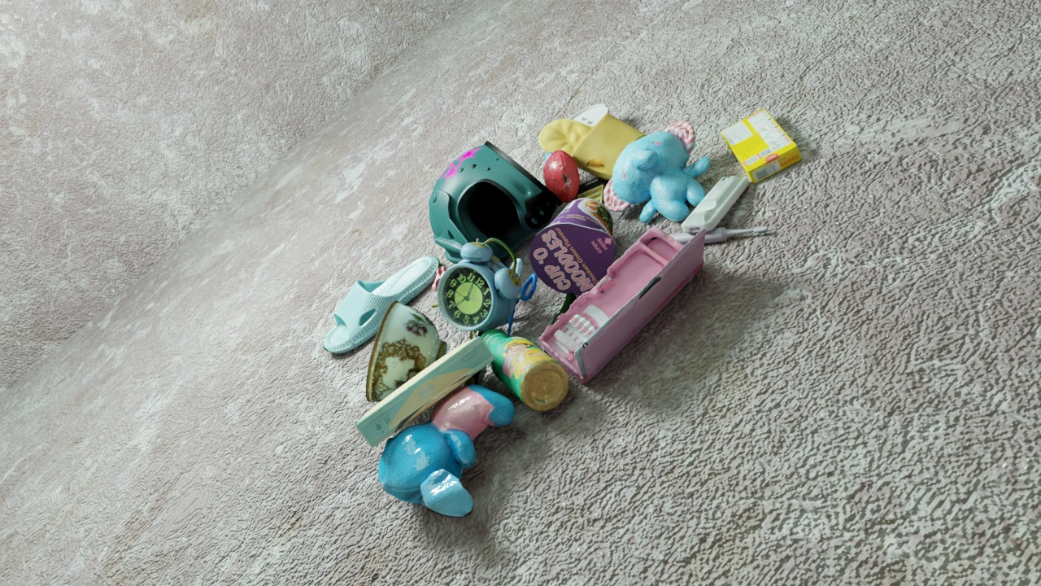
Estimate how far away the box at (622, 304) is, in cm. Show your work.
Edges: (565, 368), (702, 231)
Real size ≈ 24.9 cm
Apparent size = sqrt((702 - 565)^2 + (368 - 231)^2) = 194 px
Focal length ≈ 750 px
Distance = focal length * real size / apparent size = 750 * 24.9 / 194 = 96.3 cm
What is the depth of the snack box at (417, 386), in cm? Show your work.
Edges: (362, 435), (486, 345)
Real size ≈ 20.8 cm
Apparent size = sqrt((486 - 362)^2 + (435 - 345)^2) = 153 px
Distance = focal length * real size / apparent size = 750 * 20.8 / 153 = 102.0 cm
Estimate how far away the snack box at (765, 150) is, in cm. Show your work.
Edges: (743, 118), (778, 171)
Real size ≈ 9.6 cm
Apparent size = sqrt((778 - 743)^2 + (171 - 118)^2) = 64 px
Distance = focal length * real size / apparent size = 750 * 9.6 / 64 = 112.5 cm
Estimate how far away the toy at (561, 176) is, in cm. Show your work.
Edges: (562, 150), (563, 202)
Real size ≈ 9.3 cm
Apparent size = sqrt((563 - 562)^2 + (202 - 150)^2) = 52 px
Distance = focal length * real size / apparent size = 750 * 9.3 / 52 = 134.1 cm
